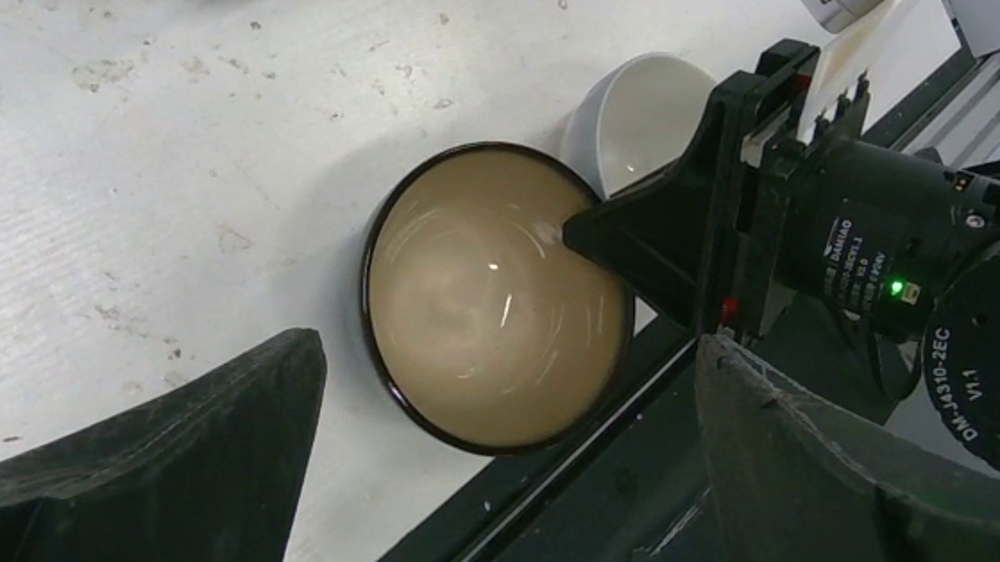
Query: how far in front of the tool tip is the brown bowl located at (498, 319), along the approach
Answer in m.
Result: The brown bowl located at (498, 319) is 0.117 metres ahead.
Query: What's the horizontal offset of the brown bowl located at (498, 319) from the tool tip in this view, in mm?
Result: 12 millimetres to the left to line up with the brown bowl located at (498, 319).
